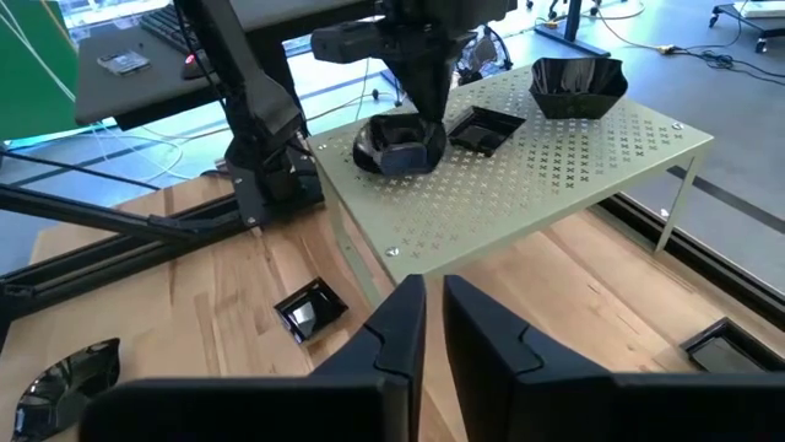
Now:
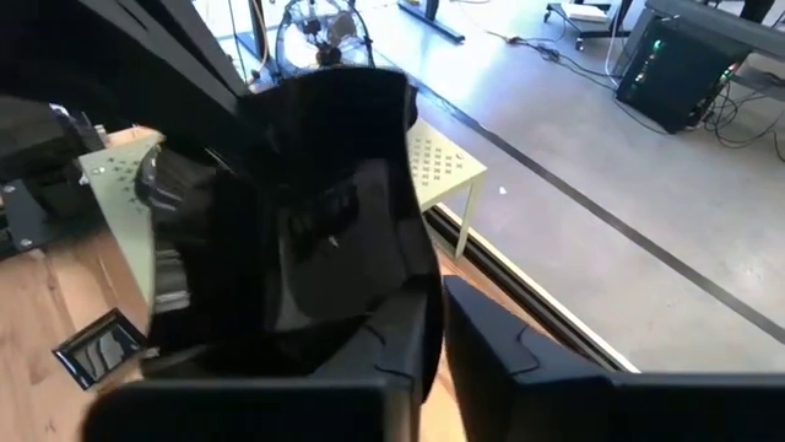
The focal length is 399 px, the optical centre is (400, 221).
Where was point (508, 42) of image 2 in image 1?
[663, 53]
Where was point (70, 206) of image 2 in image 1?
[283, 191]
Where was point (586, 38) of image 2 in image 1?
[772, 37]
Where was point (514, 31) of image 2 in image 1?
[670, 41]
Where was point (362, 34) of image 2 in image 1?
[502, 58]
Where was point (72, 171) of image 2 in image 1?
[286, 160]
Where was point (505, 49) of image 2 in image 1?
[660, 61]
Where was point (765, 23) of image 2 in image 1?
out of view
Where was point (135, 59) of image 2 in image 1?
moved
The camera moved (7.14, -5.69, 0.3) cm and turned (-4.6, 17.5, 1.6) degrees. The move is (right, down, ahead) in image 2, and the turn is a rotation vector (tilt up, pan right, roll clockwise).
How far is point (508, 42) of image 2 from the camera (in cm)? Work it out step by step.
Match in image 1: (663, 53)
Lens distortion: small
Without the rotation = (663, 53) rotated by (4.6, -17.5, -1.6) degrees = (515, 34)
Disparity in y = 34 - 42 = -8 px, too small to triangulate
Depth ~ 311.1 cm
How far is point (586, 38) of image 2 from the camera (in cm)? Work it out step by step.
Match in image 1: (772, 37)
Lens distortion: small
Without the rotation = (772, 37) rotated by (4.6, -17.5, -1.6) degrees = (594, 30)
Disparity in x = 594 - 586 = 8 px, too small to triangulate
Depth ~ 323.3 cm
